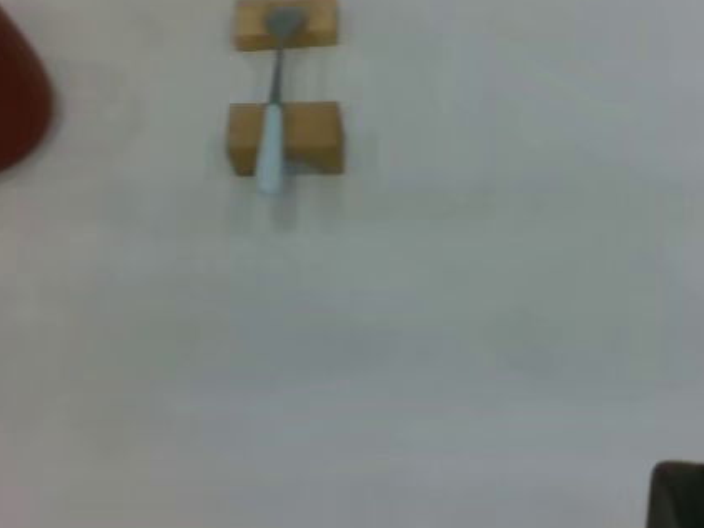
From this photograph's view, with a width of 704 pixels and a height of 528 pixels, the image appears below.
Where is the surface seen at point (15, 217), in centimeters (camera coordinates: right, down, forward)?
(-18.5, -2.6, 56.8)

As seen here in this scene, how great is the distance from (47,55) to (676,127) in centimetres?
37.5

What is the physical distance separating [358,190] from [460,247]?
0.218 ft

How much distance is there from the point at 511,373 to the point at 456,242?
0.080m

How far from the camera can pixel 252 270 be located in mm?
540

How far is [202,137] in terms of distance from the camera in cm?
58.6

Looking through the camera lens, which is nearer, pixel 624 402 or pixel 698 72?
pixel 624 402

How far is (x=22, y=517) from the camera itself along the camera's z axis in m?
0.484

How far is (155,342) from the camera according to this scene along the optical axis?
523 mm

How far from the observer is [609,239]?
1.747 ft

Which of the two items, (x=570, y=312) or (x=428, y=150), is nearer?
(x=570, y=312)

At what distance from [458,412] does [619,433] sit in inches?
3.02

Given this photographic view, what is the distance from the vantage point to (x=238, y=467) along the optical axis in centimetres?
48.7

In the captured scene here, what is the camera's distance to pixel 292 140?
54.4 centimetres

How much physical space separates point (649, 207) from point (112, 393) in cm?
29.7

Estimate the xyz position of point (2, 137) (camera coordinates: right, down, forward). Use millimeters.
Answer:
(-190, -69, 561)

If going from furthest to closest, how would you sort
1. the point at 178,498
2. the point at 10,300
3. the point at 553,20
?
1. the point at 553,20
2. the point at 10,300
3. the point at 178,498

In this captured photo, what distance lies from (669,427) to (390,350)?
13.9cm

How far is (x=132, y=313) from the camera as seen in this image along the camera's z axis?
533 millimetres

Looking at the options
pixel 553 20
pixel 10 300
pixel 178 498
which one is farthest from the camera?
pixel 553 20

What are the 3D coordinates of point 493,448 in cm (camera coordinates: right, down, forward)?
(6.7, 8.8, 48.1)

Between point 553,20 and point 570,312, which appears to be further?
point 553,20

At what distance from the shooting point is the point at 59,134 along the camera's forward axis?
0.595m
